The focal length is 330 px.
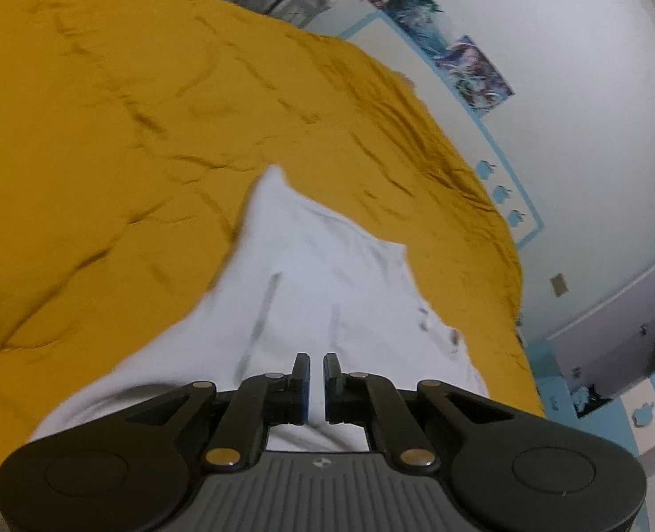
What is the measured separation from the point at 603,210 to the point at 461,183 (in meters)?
1.125

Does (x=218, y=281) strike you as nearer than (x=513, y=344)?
Yes

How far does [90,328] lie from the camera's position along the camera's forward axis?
11.5cm

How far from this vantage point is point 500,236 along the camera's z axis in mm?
1503

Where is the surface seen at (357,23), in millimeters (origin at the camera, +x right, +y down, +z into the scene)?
(174, -1400, 1533)

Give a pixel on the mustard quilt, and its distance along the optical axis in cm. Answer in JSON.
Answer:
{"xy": [119, 132], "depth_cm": 18.5}

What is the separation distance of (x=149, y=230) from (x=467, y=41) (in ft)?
6.567

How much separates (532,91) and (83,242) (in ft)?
6.884

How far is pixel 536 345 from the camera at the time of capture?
1.999m

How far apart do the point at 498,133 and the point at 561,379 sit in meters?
1.582

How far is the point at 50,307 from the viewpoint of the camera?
0.335ft

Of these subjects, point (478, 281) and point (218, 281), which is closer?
point (218, 281)

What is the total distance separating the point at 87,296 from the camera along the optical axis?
0.397 feet

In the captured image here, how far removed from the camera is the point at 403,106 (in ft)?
4.404

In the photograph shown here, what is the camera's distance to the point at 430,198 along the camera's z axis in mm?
1196

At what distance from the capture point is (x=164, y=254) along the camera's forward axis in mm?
173

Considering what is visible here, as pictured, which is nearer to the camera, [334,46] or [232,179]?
[232,179]

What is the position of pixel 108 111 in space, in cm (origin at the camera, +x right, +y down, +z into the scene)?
(-15.9, -11.6, 18.4)
